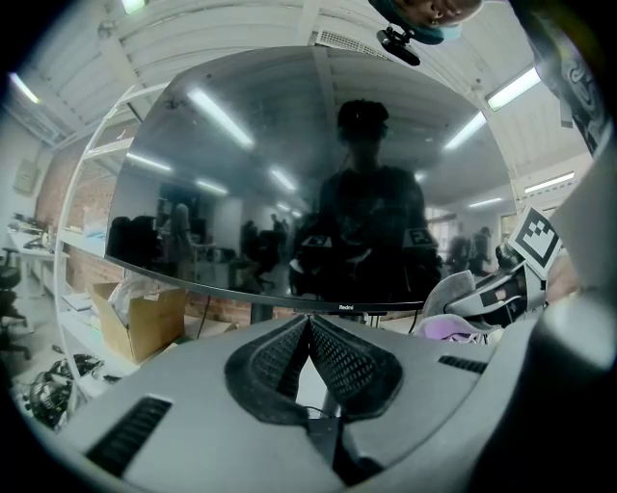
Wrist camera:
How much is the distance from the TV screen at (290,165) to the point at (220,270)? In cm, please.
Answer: 20.8 cm
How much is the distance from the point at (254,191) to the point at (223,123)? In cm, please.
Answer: 19.1 cm
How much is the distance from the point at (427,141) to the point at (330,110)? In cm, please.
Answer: 21.4 cm
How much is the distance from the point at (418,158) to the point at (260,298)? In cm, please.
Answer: 38.1 cm
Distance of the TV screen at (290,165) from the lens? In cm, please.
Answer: 22.3 cm
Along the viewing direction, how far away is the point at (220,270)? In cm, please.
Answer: 21.2 cm
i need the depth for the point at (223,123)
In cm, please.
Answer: 22.8 cm
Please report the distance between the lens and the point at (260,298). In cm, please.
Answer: 20.8 cm
